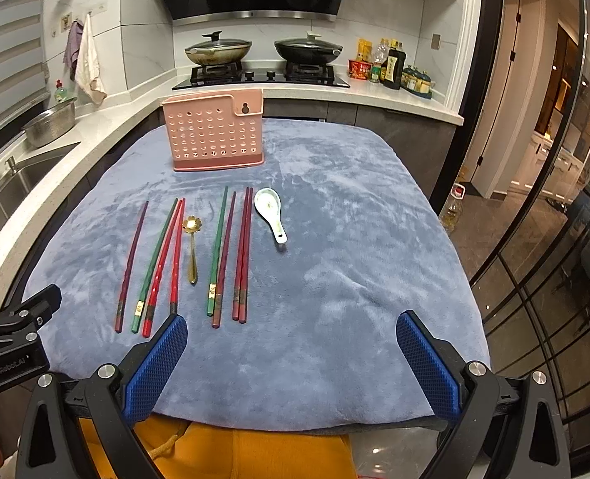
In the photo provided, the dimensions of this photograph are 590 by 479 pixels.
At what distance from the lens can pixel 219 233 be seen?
0.349m

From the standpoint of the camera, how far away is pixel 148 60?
0.847 metres

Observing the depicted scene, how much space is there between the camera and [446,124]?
3.154 feet

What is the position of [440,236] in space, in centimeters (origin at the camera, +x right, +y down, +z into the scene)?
(23.0, -0.5, 36.3)

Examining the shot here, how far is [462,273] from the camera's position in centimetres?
32.1

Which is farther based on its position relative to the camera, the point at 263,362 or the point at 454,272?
the point at 454,272

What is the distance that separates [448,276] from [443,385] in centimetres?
29.7

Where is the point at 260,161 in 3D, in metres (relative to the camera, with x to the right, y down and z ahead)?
(-0.068, -0.156, 0.494)

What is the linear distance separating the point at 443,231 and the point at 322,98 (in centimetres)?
74.6

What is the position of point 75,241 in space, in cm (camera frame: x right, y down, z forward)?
(-37.0, 0.2, 31.9)

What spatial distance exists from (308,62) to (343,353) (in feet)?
3.895

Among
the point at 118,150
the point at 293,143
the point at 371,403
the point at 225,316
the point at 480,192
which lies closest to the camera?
the point at 371,403

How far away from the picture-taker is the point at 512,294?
0.743 metres

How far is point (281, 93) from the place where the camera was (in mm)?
861

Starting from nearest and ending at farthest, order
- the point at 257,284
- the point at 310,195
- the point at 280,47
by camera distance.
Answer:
the point at 257,284 → the point at 310,195 → the point at 280,47

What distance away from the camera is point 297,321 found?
26.5 centimetres

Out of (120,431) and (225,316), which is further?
(225,316)

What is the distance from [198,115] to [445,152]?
1154 millimetres

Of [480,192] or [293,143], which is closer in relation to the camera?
[293,143]

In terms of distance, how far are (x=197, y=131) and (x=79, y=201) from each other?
0.356 m

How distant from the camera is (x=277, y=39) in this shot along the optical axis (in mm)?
1129

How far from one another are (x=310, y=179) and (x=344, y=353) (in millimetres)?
305

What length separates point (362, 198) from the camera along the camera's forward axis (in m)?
0.417
